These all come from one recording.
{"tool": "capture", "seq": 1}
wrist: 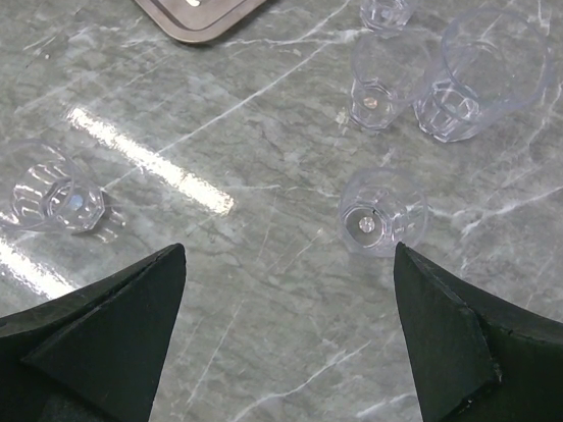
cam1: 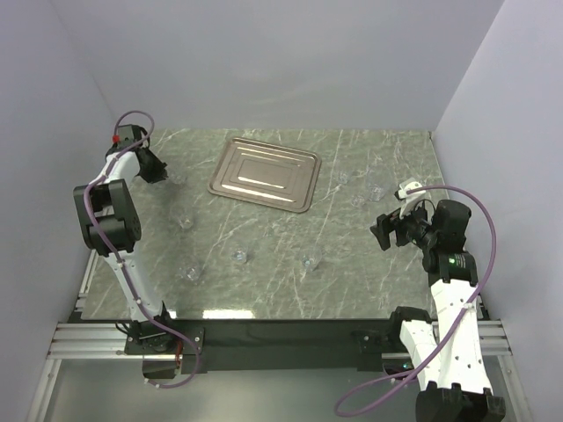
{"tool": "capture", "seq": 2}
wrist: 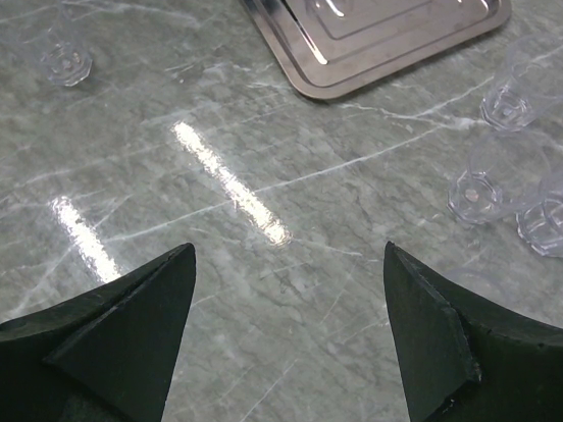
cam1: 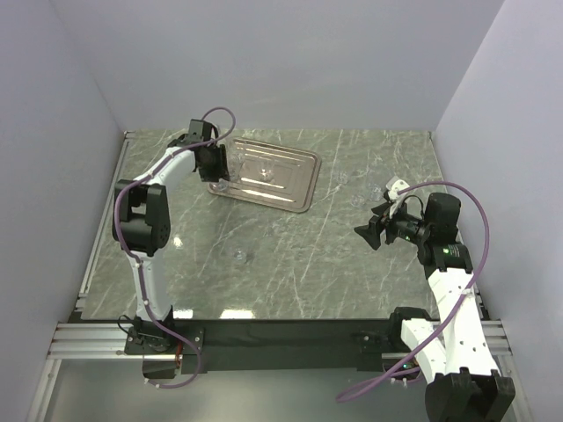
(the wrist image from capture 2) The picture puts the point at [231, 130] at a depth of 39 cm.
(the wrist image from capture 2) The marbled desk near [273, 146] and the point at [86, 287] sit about 20 cm from each other.
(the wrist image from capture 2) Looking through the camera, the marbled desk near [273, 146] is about 38 cm away.
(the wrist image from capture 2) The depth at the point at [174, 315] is 13 cm.
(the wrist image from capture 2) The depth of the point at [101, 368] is 8 cm.
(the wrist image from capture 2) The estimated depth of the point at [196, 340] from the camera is 33 cm.
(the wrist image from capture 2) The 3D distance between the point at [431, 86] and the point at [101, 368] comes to 40 cm.
